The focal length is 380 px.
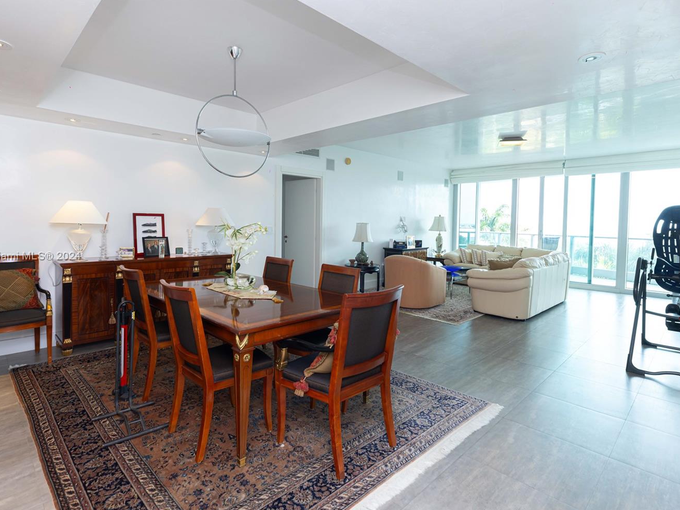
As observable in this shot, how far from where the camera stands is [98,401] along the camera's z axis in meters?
2.71

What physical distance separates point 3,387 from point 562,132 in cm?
715

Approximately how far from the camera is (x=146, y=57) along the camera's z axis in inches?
130

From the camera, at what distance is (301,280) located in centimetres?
714

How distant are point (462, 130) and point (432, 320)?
2.87 meters

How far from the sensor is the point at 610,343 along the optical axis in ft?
14.4

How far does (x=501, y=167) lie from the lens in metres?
8.96

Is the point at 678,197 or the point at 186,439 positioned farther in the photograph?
the point at 678,197

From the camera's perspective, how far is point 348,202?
7.19m

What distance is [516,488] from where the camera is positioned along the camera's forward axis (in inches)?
76.4

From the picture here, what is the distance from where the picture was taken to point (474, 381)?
10.7 feet

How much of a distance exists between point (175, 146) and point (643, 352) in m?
5.76

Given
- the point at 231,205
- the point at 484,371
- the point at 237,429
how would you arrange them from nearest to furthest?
the point at 237,429, the point at 484,371, the point at 231,205

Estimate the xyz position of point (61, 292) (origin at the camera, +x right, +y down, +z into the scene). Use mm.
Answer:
(-2824, 385, 3823)

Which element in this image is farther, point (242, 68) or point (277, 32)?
point (242, 68)

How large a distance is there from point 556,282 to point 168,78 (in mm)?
5989

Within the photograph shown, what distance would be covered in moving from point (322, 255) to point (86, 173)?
12.3 feet

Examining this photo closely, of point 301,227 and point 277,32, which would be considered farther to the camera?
point 301,227

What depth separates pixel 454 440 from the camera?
236 cm

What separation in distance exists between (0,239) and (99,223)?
84 centimetres

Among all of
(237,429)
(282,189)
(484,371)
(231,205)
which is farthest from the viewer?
(282,189)

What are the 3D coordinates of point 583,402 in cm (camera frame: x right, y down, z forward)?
(180, 109, 290)

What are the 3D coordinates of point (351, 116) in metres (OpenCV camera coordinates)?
(0.11, -1.43, 3.99)
